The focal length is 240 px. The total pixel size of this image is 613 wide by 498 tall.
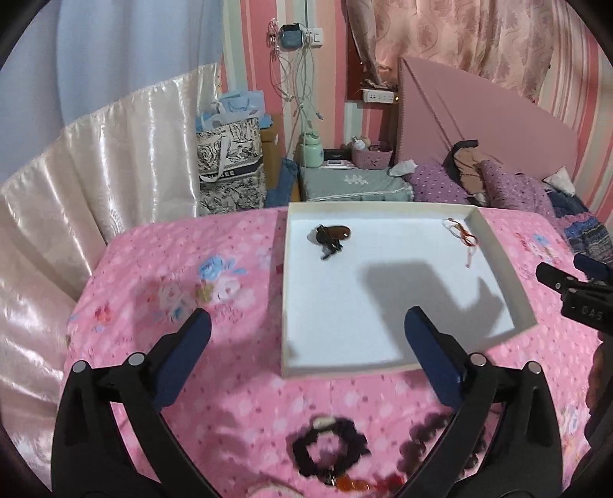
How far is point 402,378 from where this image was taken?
20.3 centimetres

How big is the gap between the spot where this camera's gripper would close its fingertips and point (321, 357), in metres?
0.126

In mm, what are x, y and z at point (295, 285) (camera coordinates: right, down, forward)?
(-13, 49, 286)

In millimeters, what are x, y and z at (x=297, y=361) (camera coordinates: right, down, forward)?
(-9, 120, 223)

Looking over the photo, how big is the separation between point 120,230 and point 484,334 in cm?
67.6

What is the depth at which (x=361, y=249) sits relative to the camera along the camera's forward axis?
0.320m

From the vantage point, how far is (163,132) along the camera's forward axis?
1.415 feet

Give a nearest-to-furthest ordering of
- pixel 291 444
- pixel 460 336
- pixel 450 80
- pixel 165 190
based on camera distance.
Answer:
pixel 291 444 → pixel 460 336 → pixel 165 190 → pixel 450 80

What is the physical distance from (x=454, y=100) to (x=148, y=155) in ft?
4.063

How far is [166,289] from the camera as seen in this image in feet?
0.885

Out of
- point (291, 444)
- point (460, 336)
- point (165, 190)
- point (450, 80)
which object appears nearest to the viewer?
point (291, 444)

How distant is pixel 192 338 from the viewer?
3.43 inches

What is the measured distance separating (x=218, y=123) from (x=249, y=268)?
72.3 centimetres

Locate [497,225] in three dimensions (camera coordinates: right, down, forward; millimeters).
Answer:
(364, -38, 343)

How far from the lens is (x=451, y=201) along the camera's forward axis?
2.674 ft

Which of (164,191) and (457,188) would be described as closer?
(164,191)

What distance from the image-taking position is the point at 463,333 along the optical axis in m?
0.228

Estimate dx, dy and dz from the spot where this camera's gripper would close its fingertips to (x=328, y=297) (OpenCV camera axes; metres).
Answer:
(0.026, 0.027, 0.143)

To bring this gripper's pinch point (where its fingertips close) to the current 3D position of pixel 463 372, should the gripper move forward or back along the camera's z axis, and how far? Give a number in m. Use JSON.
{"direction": "back", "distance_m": 0.072}

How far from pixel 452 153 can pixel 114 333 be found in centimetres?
134.6

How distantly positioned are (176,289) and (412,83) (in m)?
1.114

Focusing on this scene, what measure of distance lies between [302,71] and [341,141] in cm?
40.9

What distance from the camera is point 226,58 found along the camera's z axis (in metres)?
0.749

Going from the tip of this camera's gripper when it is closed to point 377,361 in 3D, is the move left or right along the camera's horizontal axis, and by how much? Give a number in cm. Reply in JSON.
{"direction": "right", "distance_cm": 7.5}

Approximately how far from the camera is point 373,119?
101.2 centimetres

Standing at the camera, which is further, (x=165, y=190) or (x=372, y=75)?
(x=372, y=75)

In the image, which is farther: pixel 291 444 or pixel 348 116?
pixel 348 116
